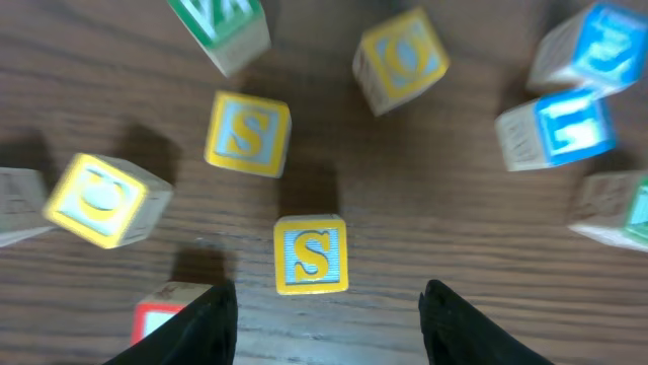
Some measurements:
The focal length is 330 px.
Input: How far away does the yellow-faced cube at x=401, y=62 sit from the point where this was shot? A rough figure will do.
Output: 0.14 metres
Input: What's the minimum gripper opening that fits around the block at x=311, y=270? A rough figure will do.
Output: 0.03 metres
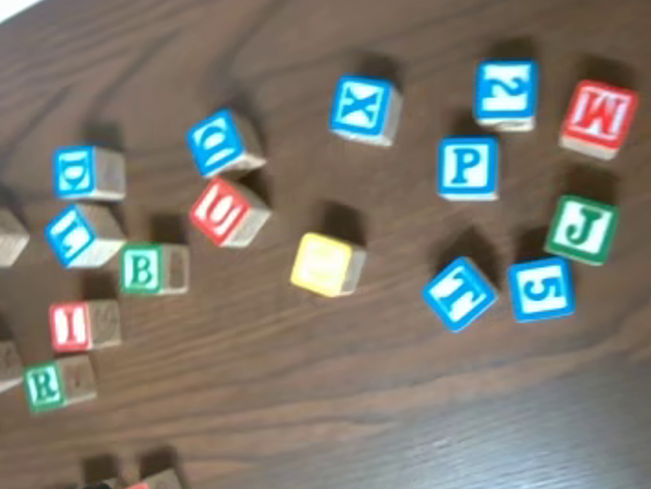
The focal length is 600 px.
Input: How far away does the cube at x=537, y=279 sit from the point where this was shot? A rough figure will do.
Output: 0.31 metres
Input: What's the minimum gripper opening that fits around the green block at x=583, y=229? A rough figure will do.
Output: 0.03 metres
